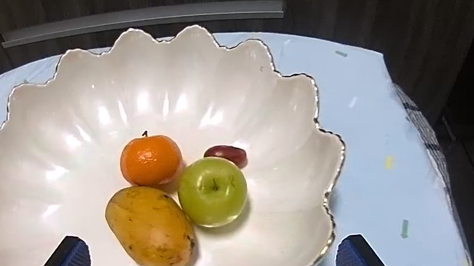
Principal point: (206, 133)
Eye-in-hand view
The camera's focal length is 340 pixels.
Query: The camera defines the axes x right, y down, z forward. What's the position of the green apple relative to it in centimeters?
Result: (0.0, 3.1, 22.2)
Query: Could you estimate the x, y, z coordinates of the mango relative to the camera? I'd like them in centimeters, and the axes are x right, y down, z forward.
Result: (-3.8, 5.3, 21.2)
